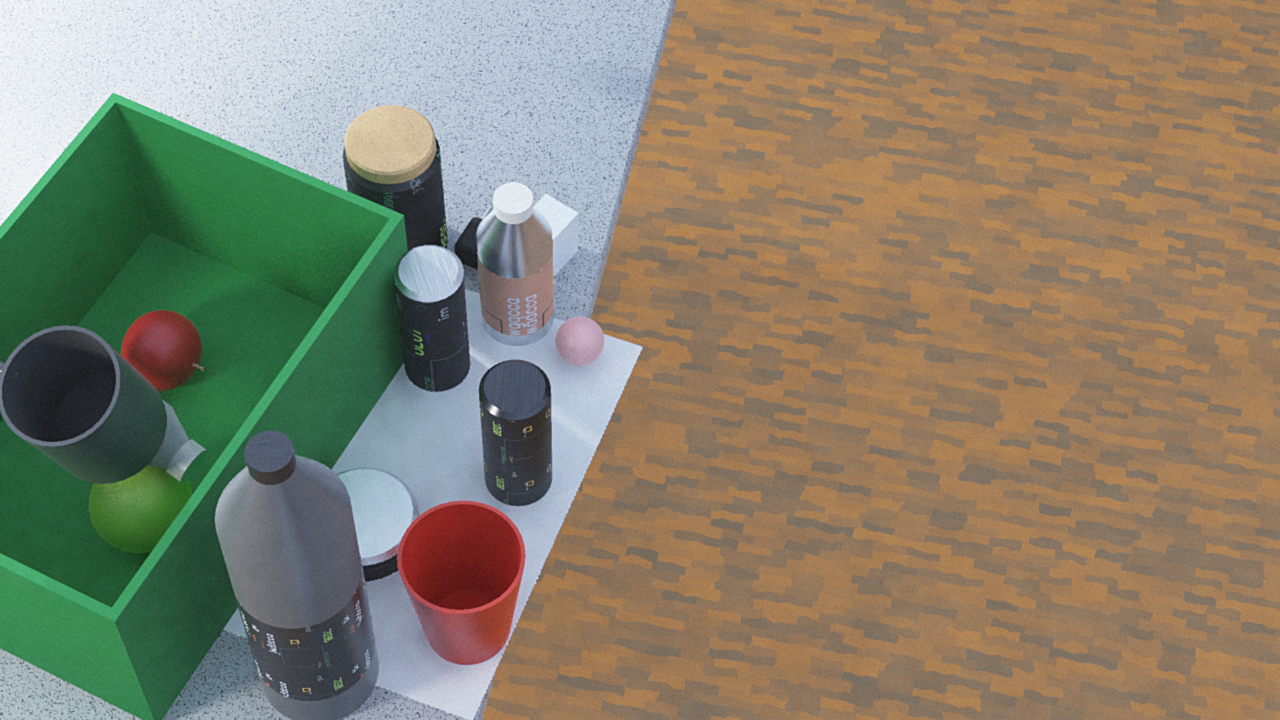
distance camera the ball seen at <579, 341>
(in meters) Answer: 1.69 m
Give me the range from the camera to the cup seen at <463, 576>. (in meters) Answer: 1.59 m
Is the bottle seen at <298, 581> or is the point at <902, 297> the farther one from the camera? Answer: the point at <902, 297>
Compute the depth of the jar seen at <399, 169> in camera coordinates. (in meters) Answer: 1.65 m
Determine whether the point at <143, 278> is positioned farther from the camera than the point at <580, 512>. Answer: no
